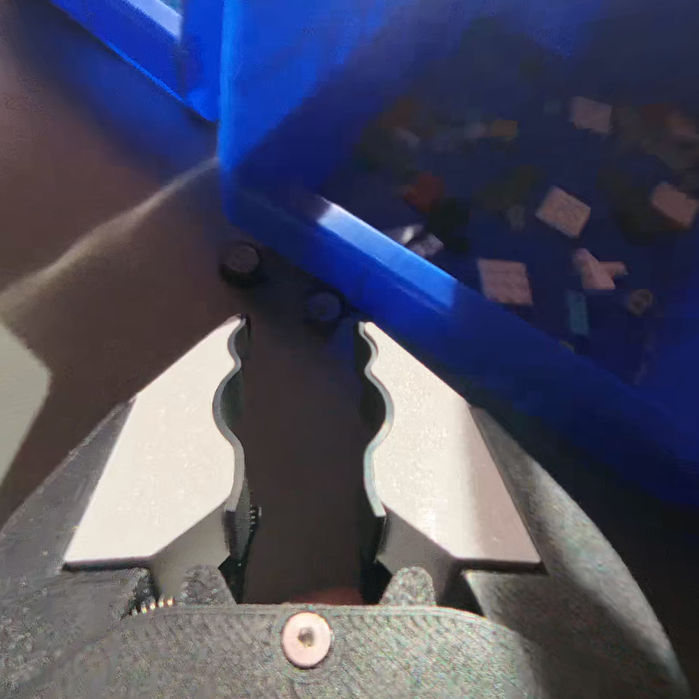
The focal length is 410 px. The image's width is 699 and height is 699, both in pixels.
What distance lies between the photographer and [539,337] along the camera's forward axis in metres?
0.144

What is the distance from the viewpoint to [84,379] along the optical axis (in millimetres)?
153

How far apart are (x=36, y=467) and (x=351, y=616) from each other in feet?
0.471

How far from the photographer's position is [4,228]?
0.557ft

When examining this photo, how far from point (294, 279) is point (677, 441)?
0.154 meters

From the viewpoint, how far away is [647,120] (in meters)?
0.293

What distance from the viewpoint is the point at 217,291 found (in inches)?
7.17

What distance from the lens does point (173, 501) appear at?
67 mm

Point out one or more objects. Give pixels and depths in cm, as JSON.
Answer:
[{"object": "big blue plastic bin", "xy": [348, 57], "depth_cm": 17.5}]

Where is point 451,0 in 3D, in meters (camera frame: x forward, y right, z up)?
(0.245, 0.055, 0.197)

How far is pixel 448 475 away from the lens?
0.262 feet

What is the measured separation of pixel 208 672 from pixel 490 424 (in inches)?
2.79

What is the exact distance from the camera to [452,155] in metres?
0.244

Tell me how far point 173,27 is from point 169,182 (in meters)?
0.063

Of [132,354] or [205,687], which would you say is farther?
[132,354]

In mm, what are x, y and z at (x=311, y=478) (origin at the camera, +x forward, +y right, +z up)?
(159, -16, -52)
